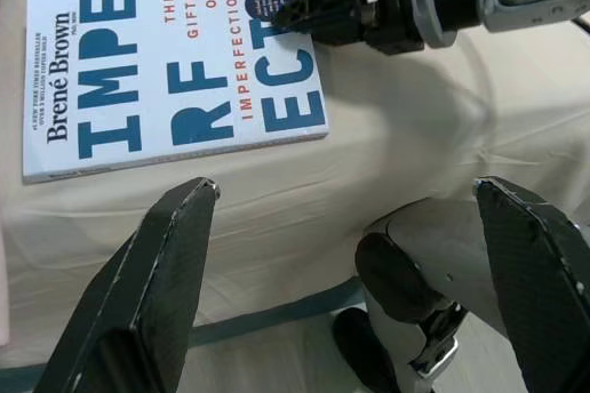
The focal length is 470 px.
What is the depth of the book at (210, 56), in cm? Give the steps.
Physical size: about 20.0 cm
Edges: (25, 85), (310, 41)
Size in pixels = sqrt((310 - 25)^2 + (85 - 41)^2) = 288 px
Distance from the camera = focal length * physical size / size in pixels = 470 * 20.0 / 288 = 32.6 cm
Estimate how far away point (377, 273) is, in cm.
39.8
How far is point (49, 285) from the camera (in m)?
0.320
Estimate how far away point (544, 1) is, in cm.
25.5
